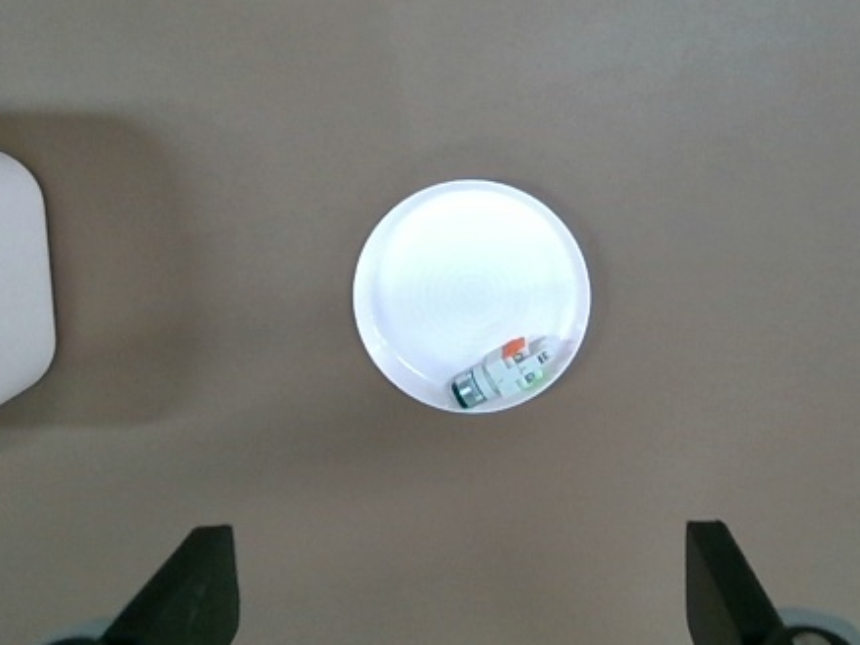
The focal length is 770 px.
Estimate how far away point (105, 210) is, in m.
0.61
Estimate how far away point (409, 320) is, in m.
0.61
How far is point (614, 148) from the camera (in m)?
0.59
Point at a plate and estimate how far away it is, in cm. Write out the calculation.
Pixel: (470, 269)
Edges: (354, 296), (590, 296)
Span in pixels = 590 - 354 = 236 px
True span ~ 18.6 cm
Depth = focal length * true span / span in pixels = 770 * 18.6 / 236 = 60.7 cm
